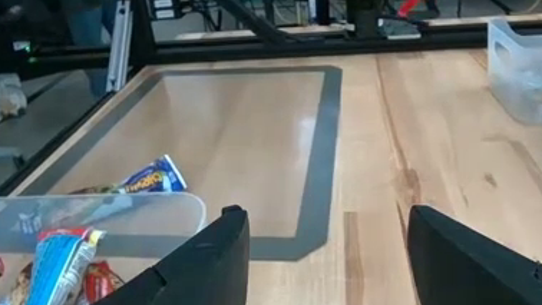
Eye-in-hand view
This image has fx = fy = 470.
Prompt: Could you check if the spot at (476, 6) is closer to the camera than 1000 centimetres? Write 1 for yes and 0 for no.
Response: 1

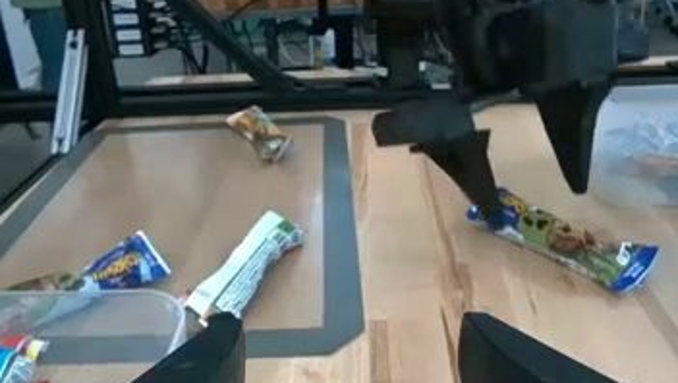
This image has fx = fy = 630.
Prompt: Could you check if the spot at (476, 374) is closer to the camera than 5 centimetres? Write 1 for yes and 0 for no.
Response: 0

